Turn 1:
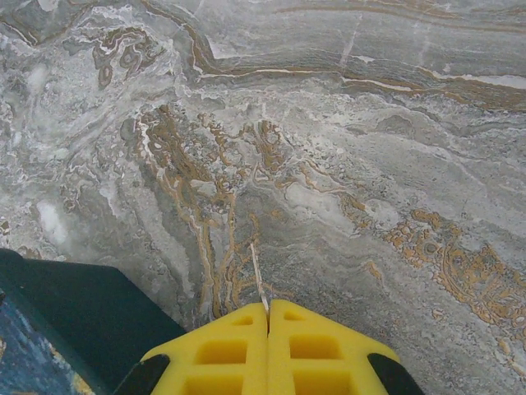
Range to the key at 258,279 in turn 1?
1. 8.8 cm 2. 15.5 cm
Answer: 2.
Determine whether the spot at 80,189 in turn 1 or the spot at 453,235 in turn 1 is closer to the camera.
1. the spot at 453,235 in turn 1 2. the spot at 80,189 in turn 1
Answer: 1.
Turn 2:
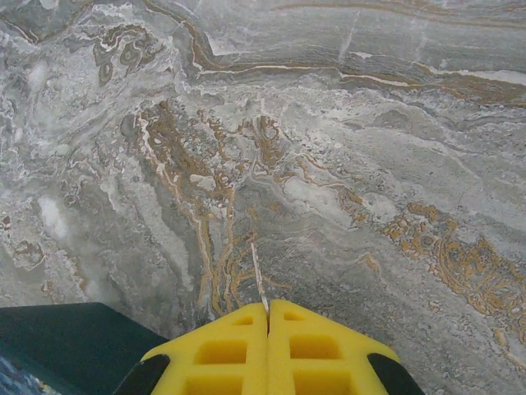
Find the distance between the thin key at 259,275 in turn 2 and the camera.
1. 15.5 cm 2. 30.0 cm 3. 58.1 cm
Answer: 1.
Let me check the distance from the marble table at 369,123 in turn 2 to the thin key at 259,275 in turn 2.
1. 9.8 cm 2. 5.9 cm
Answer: 1.
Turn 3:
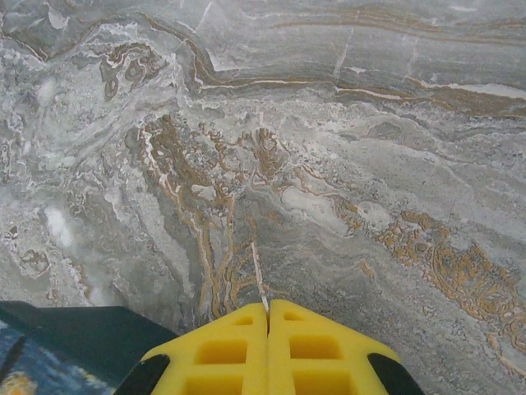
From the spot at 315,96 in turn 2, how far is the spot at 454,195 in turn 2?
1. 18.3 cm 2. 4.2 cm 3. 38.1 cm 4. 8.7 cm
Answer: 4.
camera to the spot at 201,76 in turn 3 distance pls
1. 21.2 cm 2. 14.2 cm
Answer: 1.
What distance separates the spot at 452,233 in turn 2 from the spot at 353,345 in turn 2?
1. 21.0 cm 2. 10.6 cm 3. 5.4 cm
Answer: 2.
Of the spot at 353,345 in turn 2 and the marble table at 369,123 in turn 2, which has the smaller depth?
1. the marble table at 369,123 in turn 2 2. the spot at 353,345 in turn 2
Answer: 2.
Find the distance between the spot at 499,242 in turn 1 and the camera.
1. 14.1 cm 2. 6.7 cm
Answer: 1.
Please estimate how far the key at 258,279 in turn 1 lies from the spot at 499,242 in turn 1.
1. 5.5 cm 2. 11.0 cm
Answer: 2.
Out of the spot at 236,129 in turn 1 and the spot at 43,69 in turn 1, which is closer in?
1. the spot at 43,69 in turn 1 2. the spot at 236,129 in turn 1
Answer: 2.
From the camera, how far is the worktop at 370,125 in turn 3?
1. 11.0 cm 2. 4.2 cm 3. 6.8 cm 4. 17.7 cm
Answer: 4.
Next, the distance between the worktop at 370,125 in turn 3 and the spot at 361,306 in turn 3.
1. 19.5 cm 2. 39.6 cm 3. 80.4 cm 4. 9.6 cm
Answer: 4.
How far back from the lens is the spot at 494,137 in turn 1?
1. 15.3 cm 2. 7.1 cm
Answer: 1.
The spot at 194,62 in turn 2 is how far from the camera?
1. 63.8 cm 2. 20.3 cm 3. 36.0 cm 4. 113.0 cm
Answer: 2.
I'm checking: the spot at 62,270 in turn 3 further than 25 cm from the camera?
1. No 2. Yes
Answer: 1.
